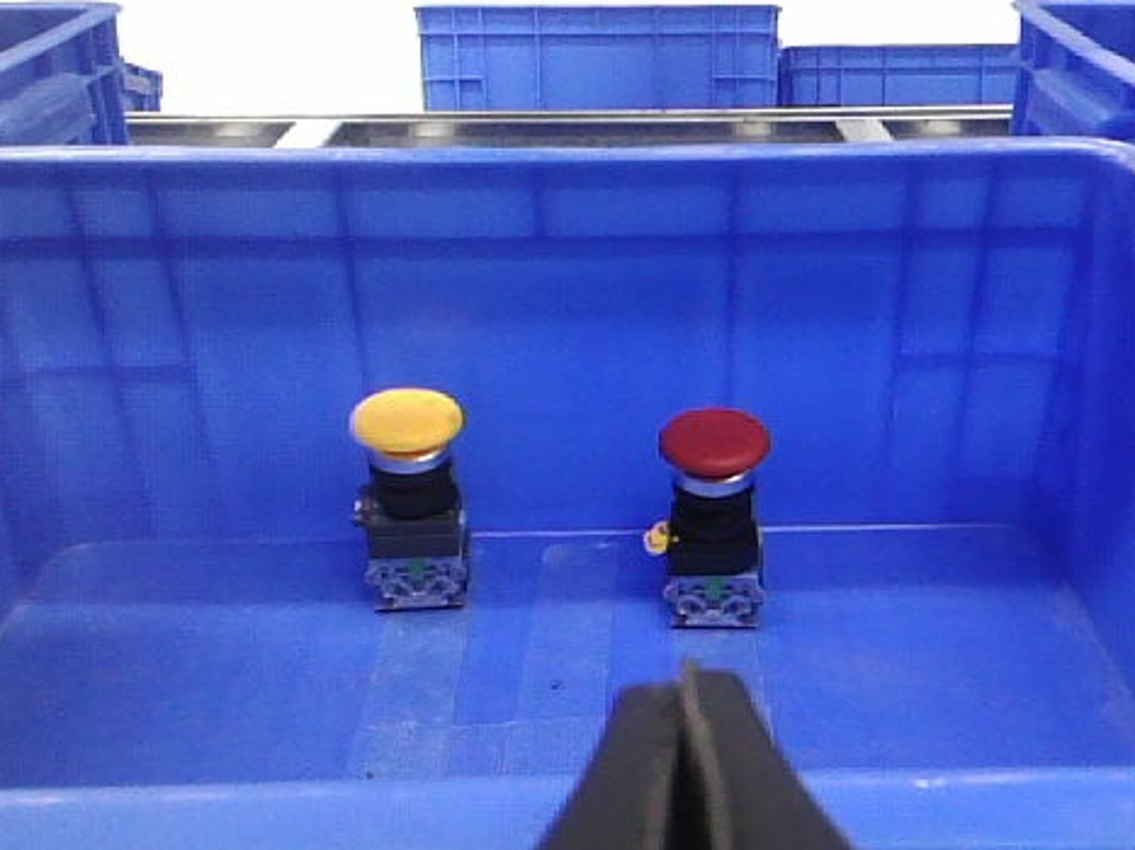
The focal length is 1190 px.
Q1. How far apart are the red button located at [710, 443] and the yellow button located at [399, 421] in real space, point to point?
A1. Straight line: 10.5 cm.

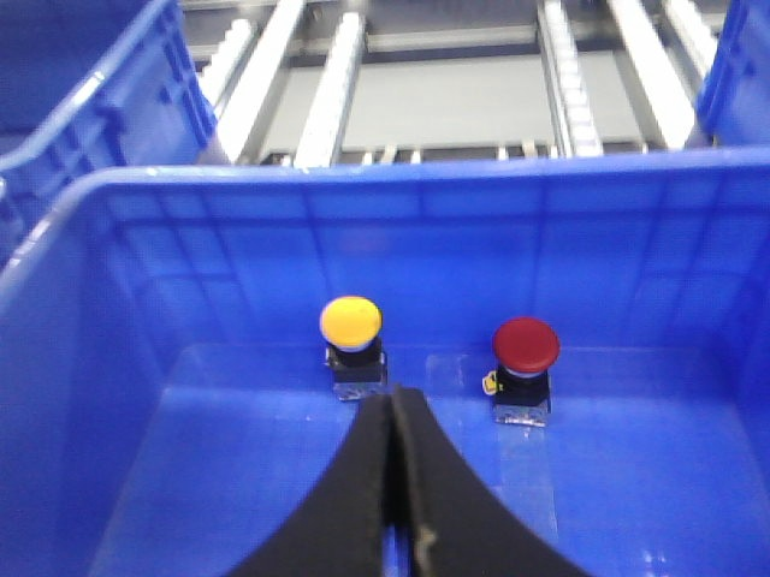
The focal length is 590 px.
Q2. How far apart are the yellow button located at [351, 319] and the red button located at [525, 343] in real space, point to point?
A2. Straight line: 10.3 cm.

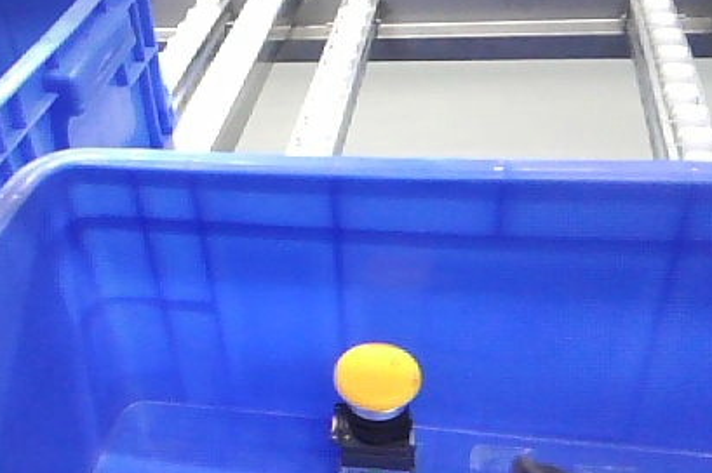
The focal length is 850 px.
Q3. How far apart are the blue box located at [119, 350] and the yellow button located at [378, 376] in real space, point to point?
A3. Straight line: 14.4 cm.

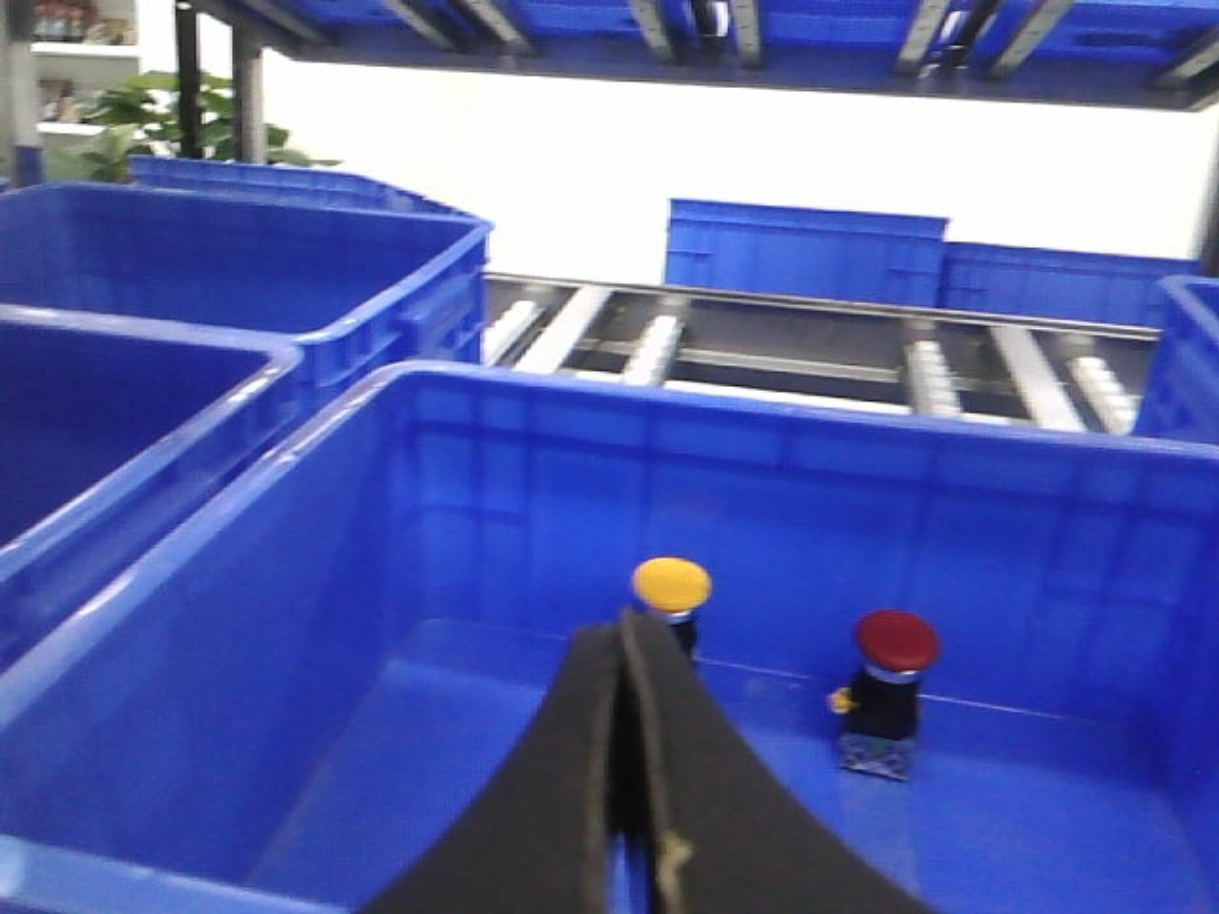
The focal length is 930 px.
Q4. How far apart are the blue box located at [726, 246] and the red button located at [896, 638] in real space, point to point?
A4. Straight line: 89.3 cm.

